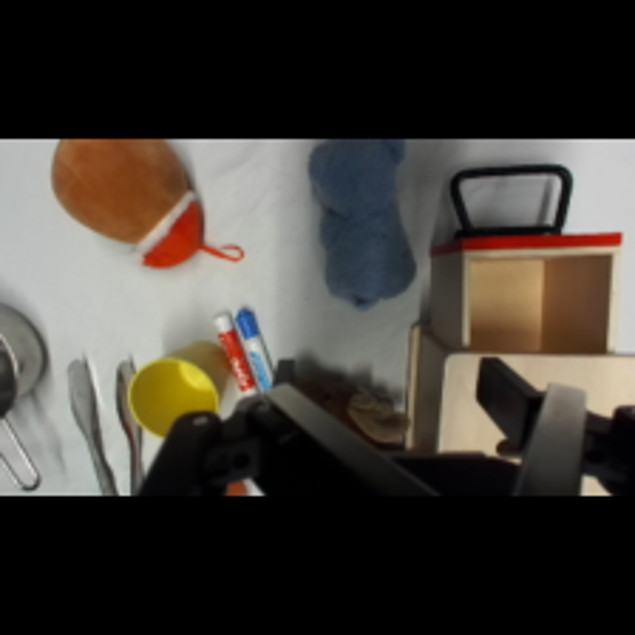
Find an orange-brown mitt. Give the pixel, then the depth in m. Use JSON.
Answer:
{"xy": [128, 191], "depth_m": 0.263}

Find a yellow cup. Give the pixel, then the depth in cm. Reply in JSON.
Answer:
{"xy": [174, 395], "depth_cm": 35.2}

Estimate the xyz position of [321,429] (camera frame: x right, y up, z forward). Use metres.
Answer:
(0.001, -0.028, 0.089)

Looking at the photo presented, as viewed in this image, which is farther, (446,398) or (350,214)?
(350,214)

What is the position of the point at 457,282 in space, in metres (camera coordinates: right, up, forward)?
(0.110, 0.032, 0.272)

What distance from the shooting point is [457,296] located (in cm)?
27.3

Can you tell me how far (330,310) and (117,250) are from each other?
222mm

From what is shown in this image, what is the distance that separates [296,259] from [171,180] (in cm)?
12.8

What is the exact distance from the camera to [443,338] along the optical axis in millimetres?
308

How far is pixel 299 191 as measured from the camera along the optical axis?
32.9cm

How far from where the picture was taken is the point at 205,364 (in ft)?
1.015

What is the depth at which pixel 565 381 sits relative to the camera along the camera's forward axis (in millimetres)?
257

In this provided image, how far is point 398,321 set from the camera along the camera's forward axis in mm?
357

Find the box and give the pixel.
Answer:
[474, 403]

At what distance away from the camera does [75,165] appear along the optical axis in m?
0.250

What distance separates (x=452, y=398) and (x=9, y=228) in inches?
17.49

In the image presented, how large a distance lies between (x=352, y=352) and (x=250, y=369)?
109mm

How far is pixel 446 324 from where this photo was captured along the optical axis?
30.2cm

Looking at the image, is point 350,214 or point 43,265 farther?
point 43,265

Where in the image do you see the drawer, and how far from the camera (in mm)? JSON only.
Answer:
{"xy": [540, 301], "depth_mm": 343}

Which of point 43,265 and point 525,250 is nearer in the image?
point 525,250
